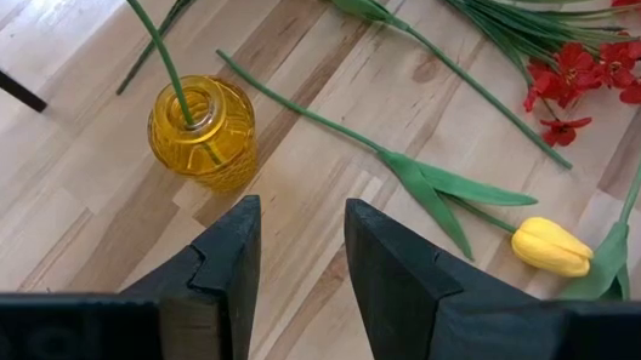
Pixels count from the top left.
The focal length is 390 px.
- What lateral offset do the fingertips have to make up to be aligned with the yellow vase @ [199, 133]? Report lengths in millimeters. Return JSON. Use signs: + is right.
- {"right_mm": -55}
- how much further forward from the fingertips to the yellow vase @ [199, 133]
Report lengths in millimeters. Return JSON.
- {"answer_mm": 134}
